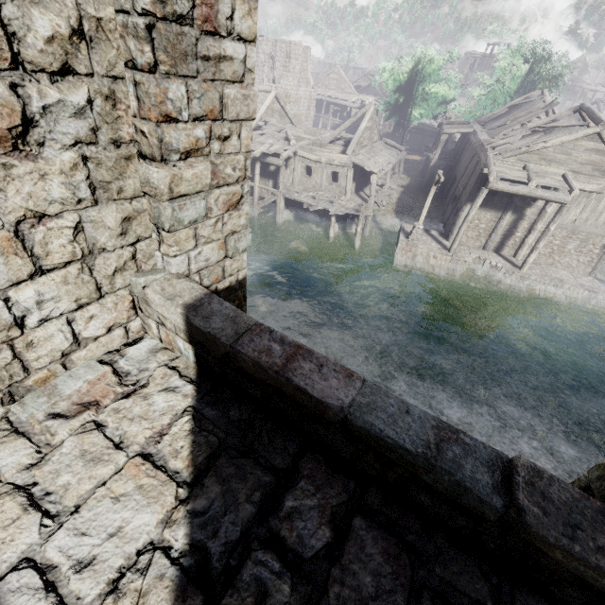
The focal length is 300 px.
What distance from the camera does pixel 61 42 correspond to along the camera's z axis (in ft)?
6.73

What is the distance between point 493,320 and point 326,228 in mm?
14024

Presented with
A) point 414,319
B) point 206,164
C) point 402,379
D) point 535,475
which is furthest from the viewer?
point 414,319

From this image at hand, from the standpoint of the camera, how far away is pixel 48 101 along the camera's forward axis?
2133 millimetres

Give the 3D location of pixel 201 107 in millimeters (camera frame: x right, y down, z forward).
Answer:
(-943, -1829, 2834)

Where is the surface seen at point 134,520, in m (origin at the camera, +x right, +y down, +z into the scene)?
(-1.29, 1.67, 2.32)

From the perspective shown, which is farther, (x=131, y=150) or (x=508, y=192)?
(x=508, y=192)

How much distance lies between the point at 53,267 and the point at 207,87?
2.13m

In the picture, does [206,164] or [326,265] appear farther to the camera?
[326,265]

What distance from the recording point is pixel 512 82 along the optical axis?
31.9 metres

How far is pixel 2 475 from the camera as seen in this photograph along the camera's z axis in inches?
95.7

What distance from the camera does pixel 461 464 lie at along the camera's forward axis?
2.24 m

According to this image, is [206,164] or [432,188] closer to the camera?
[206,164]

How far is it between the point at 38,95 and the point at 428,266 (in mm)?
22095

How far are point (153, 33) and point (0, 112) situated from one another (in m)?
1.17

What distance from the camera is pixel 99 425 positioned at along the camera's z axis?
112 inches

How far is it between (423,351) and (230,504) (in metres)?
14.0

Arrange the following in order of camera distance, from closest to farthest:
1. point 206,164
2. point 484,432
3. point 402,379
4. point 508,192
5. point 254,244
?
point 206,164
point 484,432
point 402,379
point 508,192
point 254,244

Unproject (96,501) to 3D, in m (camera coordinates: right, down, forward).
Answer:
(-1.62, 1.56, 2.38)

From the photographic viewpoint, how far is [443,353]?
14922 millimetres

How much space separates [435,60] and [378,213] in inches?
830

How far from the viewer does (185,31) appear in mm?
2418

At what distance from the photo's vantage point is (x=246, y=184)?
12.6 ft
